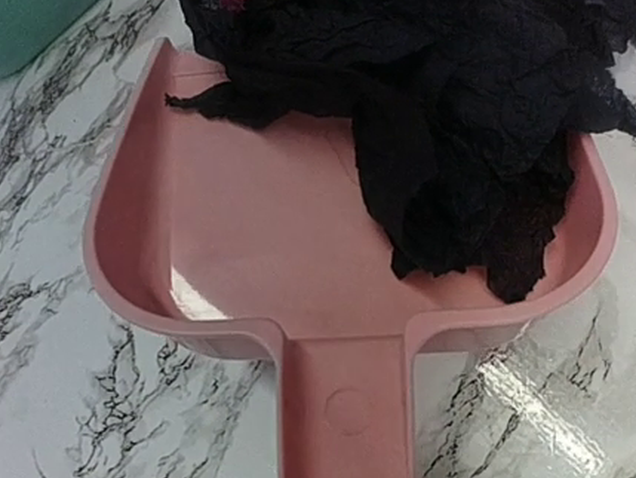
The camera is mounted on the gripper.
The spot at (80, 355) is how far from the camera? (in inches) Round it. Approximately 9 inches.
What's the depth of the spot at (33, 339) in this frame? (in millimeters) Approximately 235 millimeters.
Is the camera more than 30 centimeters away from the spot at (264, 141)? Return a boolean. False
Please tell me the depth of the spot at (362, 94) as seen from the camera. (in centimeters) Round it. Approximately 13 centimeters.
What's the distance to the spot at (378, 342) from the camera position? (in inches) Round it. Approximately 4 inches.
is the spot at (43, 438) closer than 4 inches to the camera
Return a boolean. False
